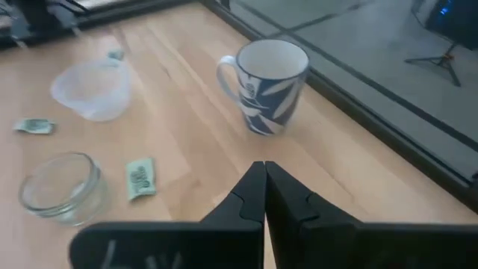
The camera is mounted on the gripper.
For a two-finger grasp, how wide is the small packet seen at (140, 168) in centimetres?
Approximately 3cm

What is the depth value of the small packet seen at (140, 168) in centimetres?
Approximately 31cm

